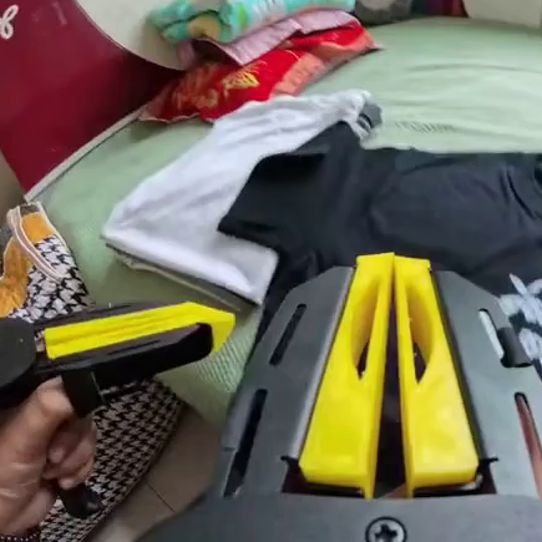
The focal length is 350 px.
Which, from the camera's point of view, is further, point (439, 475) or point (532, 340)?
point (532, 340)

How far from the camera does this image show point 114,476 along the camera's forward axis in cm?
70.5

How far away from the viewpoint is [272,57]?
0.782m

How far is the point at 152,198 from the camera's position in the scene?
0.492 metres

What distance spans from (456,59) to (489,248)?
745mm

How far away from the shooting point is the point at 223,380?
14.48 inches

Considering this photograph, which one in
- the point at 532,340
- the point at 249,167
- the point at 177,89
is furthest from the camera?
the point at 177,89

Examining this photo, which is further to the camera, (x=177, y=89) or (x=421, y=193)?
(x=177, y=89)

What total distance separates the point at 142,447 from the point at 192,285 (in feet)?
1.727

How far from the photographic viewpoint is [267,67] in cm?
76.7

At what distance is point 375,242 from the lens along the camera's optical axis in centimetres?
38.2

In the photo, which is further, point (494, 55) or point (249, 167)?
point (494, 55)

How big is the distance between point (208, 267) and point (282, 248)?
89 mm

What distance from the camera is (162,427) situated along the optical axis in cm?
77.4

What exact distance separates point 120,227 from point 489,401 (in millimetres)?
508

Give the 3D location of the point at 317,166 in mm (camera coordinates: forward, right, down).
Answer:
(438, 55, -134)

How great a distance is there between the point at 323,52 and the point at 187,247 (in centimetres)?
67.8

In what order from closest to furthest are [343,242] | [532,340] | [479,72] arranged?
[532,340] → [343,242] → [479,72]

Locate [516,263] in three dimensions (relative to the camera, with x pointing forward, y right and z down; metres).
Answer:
(0.295, 0.249, -0.008)

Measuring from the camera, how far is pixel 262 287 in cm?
38.4

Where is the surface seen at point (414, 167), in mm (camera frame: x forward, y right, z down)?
(439, 191, -146)

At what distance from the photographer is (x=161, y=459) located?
2.656 feet

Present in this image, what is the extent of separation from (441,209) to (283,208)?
0.192 meters
